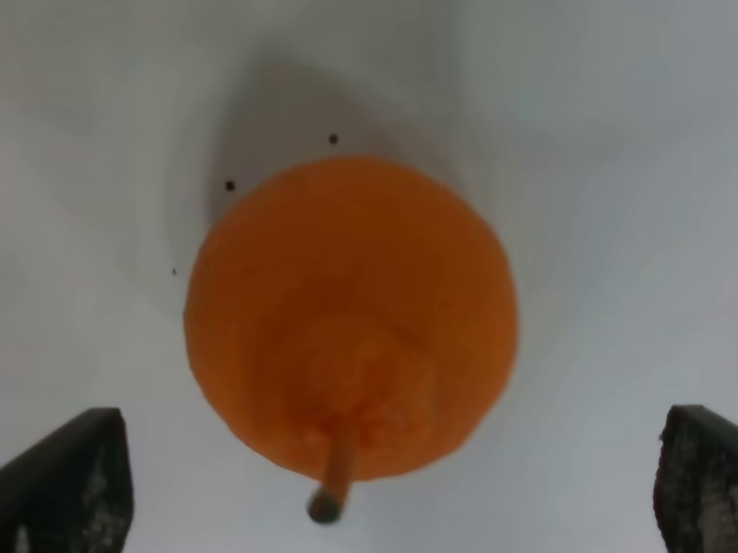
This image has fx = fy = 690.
Tool tip up/down in camera frame to the orange at (352,317) ... up
the orange at (352,317) forward distance from tips along the approach axis ... 3 cm
